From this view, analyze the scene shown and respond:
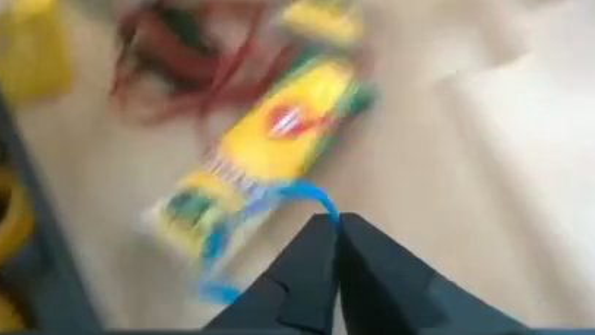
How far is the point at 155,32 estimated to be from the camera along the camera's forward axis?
19.4 centimetres

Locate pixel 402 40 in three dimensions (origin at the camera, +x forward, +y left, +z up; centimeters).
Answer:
(22.0, -4.9, 6.0)

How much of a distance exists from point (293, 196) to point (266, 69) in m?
0.05

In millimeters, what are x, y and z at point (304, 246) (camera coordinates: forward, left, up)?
(86, -1, -14)

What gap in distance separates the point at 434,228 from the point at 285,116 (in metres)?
0.07

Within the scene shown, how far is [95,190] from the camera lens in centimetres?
18.6

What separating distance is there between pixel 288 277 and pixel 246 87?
13.7 centimetres

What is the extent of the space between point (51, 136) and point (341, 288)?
0.16 meters

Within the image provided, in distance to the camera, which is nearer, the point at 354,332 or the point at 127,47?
the point at 354,332

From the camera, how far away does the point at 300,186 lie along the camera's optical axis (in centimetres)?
18.7

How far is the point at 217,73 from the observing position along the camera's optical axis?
194mm

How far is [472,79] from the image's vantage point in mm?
211

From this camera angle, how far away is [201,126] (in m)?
0.20

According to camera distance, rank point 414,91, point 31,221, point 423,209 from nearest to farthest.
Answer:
point 31,221 < point 423,209 < point 414,91

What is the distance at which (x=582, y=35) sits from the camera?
22.3 cm

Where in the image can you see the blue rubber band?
[315,193]

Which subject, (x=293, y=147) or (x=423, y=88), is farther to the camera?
(x=423, y=88)

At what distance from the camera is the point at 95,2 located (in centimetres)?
22.6

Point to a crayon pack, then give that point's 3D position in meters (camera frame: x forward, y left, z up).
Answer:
(262,154), at (0.169, 0.012, 0.005)
